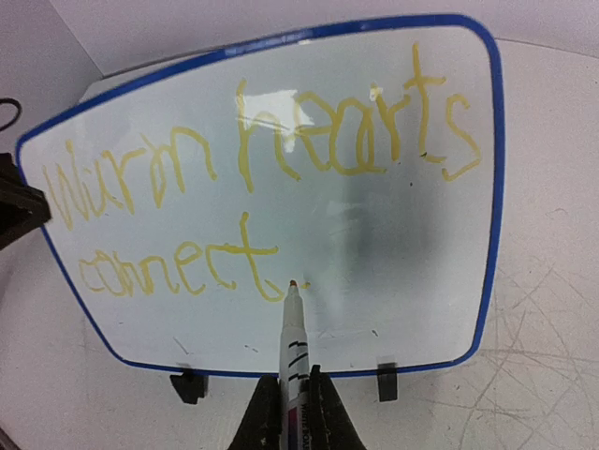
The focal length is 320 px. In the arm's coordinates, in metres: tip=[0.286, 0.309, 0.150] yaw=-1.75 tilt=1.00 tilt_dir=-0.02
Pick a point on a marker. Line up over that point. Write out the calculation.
Marker: pixel (292, 328)
Spot straight below the gripper: (300, 386)
Offset right in the picture ~ -0.004 m
Offset up in the picture ~ 0.021 m
Picture right, in the arm's axes = (cos(yaw), sin(yaw)) = (cos(-1.75), sin(-1.75)) = (-0.178, -0.984)
Picture up, in the arm's axes = (-sin(yaw), cos(yaw)) = (0.984, -0.178)
Move = offset right * picture right + offset up * picture up = -0.004 * (-0.178, -0.984) + 0.021 * (0.984, -0.178) = (0.021, 0.000) m
Target = tip + move = (0.286, 0.309) + (0.021, 0.000) = (0.307, 0.309) m
Length of the move = sqrt(0.021**2 + 0.000**2) = 0.021 m
Lined up to begin with (within 0.02 m)? 0.021 >= 0.02, so no
